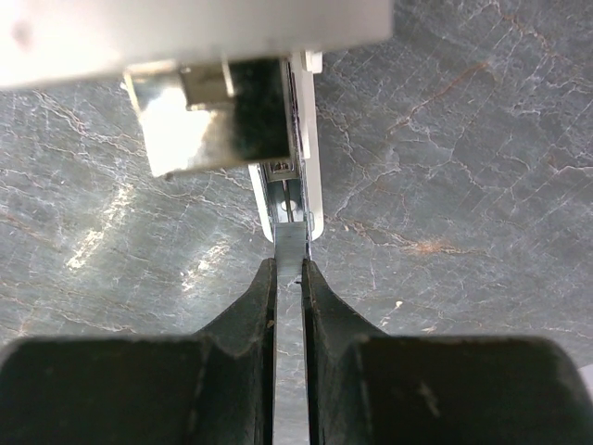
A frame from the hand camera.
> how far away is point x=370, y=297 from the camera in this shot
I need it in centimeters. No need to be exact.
24 centimeters
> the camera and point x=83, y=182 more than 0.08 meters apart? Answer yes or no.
Yes
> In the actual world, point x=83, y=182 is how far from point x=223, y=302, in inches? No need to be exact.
4 inches
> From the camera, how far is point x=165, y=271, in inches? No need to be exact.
8 inches
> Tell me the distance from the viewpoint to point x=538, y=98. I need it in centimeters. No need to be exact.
15 centimeters
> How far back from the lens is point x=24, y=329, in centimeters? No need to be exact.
24 centimeters
